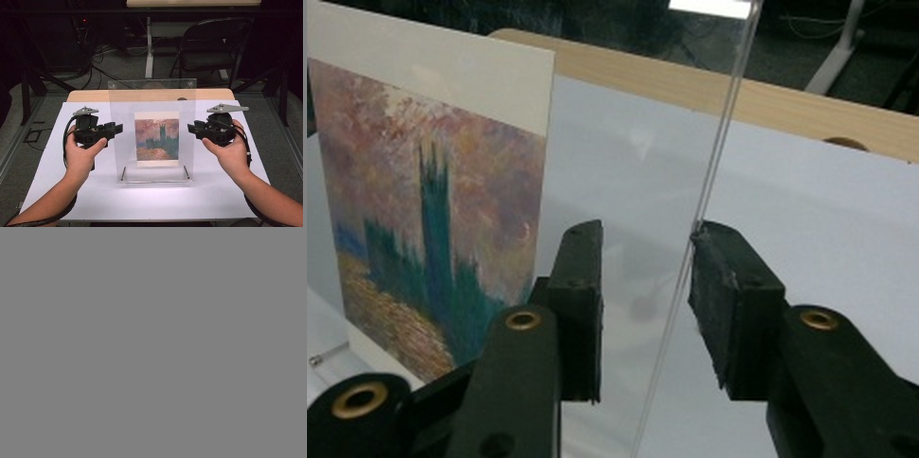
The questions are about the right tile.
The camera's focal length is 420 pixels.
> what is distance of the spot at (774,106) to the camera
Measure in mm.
455 millimetres
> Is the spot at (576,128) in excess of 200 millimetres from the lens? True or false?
false
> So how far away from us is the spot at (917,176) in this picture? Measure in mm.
339 millimetres
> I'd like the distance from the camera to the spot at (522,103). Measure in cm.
10.0 centimetres
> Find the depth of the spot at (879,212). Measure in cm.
32.4 centimetres
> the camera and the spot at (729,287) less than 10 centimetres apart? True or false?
true
